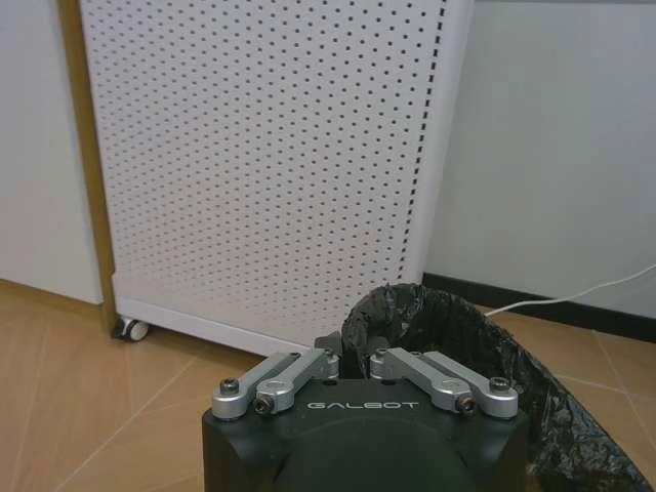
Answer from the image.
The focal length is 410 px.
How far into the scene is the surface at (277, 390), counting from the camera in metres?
0.156 m
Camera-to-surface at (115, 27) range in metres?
0.583 m
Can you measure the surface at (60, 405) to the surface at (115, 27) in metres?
0.590 m
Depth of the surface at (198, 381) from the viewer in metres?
0.717 m
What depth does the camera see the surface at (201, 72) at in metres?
0.566 m
